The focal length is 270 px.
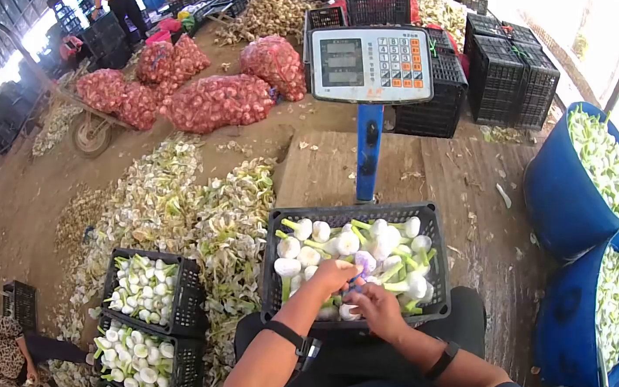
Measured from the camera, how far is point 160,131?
1.658 m

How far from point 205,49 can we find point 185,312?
2396 millimetres

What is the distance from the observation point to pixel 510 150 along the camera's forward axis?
3.750ft

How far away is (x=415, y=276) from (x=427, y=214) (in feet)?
0.588

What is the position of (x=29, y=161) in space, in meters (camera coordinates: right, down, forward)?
(-3.430, -0.359, 1.930)

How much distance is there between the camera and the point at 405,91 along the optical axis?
0.475m

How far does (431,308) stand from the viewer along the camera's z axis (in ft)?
1.914

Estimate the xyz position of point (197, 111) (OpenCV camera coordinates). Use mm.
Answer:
(-629, -463, 1383)

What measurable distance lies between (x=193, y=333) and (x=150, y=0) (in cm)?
537.5

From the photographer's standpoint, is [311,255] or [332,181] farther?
[332,181]

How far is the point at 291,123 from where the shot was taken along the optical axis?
57.61 inches

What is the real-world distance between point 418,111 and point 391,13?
1093 millimetres

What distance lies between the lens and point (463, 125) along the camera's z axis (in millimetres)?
1439

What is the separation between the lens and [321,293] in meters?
0.480

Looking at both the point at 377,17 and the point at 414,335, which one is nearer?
the point at 414,335

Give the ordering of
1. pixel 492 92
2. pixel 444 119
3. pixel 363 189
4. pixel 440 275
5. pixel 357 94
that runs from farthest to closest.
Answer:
pixel 492 92, pixel 444 119, pixel 363 189, pixel 440 275, pixel 357 94

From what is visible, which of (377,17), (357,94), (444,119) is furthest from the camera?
(377,17)

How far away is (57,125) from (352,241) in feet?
11.615

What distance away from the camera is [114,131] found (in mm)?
1769

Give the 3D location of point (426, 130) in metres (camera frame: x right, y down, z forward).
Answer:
(0.567, -0.293, 1.181)

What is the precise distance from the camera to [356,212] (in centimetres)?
70.0

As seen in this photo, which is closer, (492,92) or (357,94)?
(357,94)

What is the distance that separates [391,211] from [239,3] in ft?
10.072
